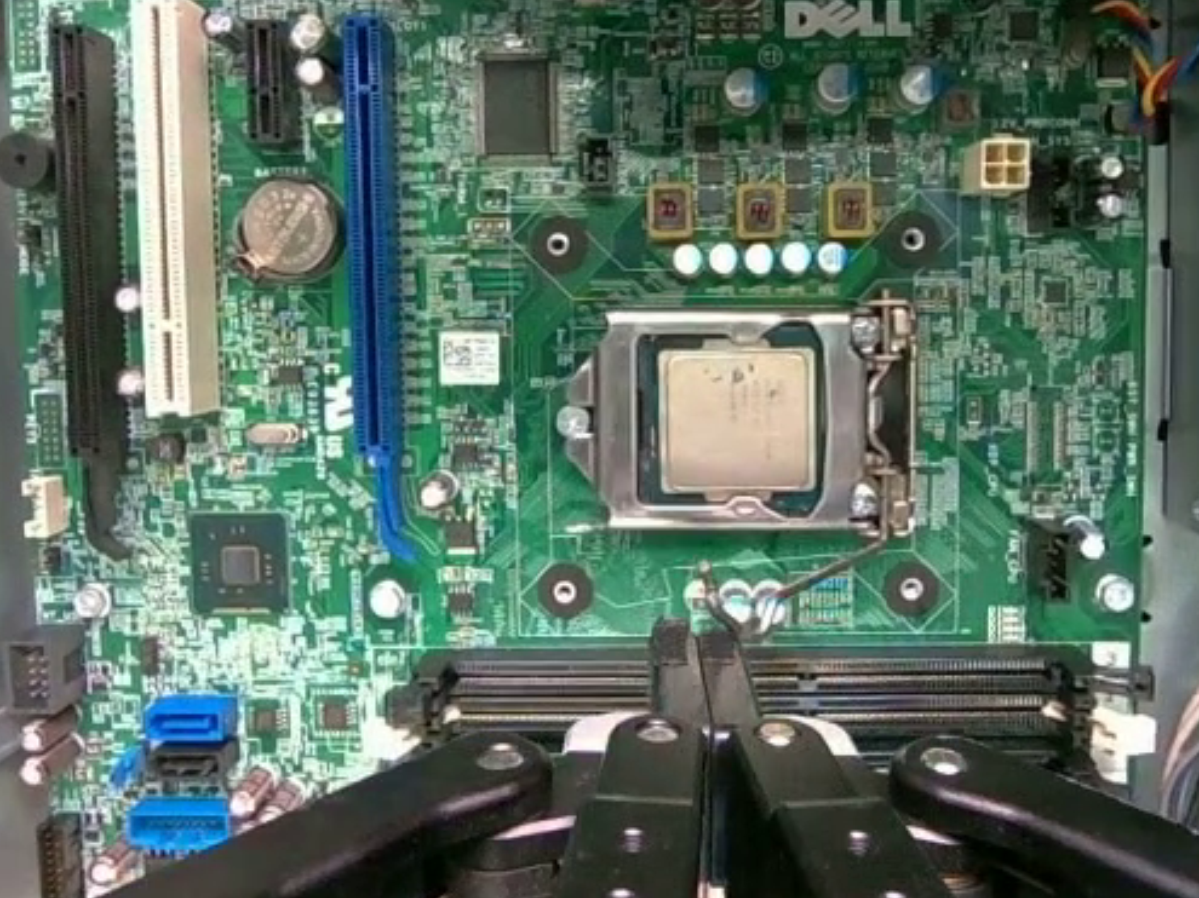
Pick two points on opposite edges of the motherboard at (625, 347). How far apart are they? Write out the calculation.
Physical size ≈ 24.5 cm
Opposite edges: (22, 362), (1141, 335)
Size in the image = √((1141 - 22)² + (362 - 335)²) = 1119 px
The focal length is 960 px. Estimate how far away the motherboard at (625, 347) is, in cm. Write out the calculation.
Depth = focal length · physical size / size in the image = 960 · 24.5 / 1119 = 21.0 cm
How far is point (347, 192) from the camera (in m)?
0.197
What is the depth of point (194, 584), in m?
0.212
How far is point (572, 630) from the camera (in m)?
0.212
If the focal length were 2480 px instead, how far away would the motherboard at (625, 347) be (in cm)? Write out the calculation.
Depth = focal length · physical size / size in the image = 2480 · 24.5 / 1119 = 54.3 cm
